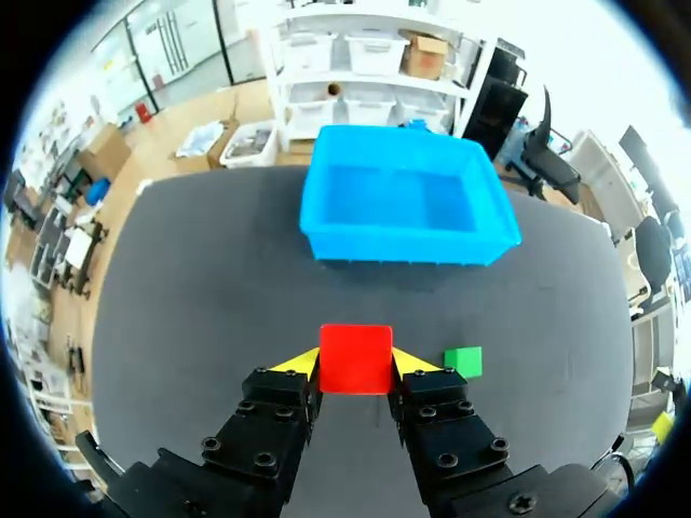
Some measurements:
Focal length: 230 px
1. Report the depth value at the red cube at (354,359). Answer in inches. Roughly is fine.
4 in
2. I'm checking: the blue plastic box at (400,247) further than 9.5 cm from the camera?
Yes
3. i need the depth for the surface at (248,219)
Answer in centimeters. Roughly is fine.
27 cm
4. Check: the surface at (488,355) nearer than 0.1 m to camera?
No
